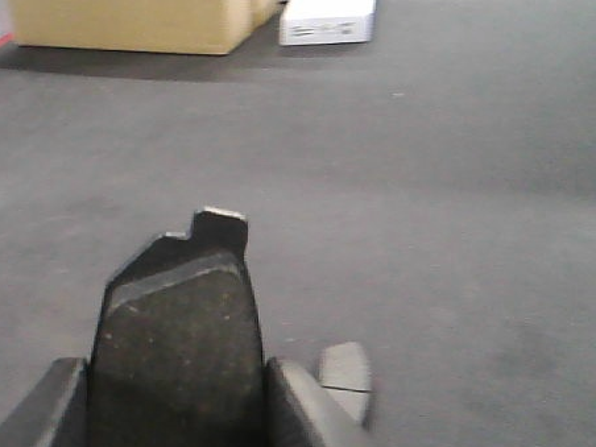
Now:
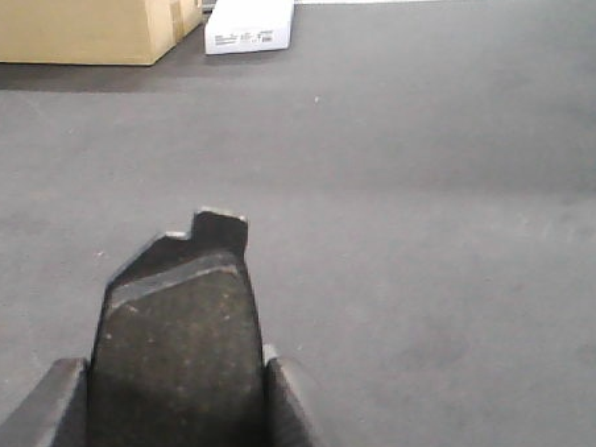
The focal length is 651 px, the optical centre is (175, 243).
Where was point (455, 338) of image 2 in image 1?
[551, 347]
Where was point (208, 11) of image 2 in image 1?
[284, 1]
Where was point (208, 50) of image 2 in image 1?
[285, 41]
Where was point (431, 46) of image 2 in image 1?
[520, 44]
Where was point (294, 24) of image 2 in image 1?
[376, 17]
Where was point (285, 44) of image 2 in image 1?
[366, 37]
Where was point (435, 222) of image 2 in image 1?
[528, 226]
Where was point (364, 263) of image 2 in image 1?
[451, 264]
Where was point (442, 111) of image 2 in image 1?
[533, 111]
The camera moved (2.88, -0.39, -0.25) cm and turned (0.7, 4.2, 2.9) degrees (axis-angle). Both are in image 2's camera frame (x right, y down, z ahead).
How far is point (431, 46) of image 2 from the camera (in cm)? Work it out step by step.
Same point in image 1: (520, 44)
Lens distortion: small
Without the rotation = (520, 44) rotated by (-0.7, -4.2, -2.9) degrees = (450, 44)
Shift in x = 450 - 431 = 19 px
Pixels from centre = 450 - 175 = 275 px
Depth = (focal length * move right - pixels from centre * move ahead) / shift = (651 * 2.88 - 275 * (-0.25)) / 19 = (1874.88 - (-68.75)) / 19 = 1943.63 / 19 = 102.3 cm
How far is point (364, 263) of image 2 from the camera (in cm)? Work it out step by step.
Same point in image 1: (451, 264)
Lens distortion: small
Without the rotation = (451, 264) rotated by (-0.7, -4.2, -2.9) degrees = (397, 259)
Shift in x = 397 - 364 = 33 px
Pixels from centre = 397 - 175 = 222 px
Depth = (focal length * move right - pixels from centre * move ahead) / shift = (651 * 2.88 - 222 * (-0.25)) / 33 = (1874.88 - (-55.5)) / 33 = 1930.38 / 33 = 58.5 cm
